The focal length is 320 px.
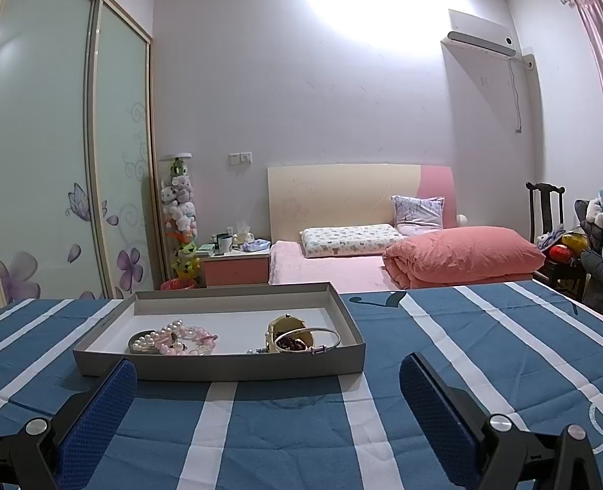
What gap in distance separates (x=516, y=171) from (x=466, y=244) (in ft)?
6.200

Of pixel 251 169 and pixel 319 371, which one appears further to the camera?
pixel 251 169

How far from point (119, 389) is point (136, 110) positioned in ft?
7.775

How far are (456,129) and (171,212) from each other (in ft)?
7.715

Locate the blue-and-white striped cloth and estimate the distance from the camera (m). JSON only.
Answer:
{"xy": [294, 473], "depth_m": 0.182}

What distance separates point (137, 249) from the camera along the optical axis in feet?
6.337

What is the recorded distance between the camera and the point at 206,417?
0.240 m

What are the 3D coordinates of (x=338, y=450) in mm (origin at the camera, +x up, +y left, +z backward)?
(-154, -32, -204)

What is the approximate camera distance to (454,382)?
273 mm

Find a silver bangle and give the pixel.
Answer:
(312, 336)

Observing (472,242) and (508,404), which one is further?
(472,242)

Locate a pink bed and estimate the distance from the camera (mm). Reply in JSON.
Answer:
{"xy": [397, 257], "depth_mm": 1491}

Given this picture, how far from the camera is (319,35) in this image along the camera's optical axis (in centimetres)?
213.2

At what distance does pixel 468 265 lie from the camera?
45.90 inches

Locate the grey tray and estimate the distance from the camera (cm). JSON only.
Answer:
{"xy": [218, 370], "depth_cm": 29.1}

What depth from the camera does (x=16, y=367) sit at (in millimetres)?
268

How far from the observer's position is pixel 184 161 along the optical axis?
7.120 ft

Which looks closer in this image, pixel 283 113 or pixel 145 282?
pixel 145 282

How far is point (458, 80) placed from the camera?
2.250 metres

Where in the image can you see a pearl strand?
(161, 342)

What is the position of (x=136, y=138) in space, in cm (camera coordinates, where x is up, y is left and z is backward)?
(77.3, 113.8, -193.9)

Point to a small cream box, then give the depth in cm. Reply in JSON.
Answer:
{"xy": [286, 336], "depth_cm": 34.3}

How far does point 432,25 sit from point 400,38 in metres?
0.409
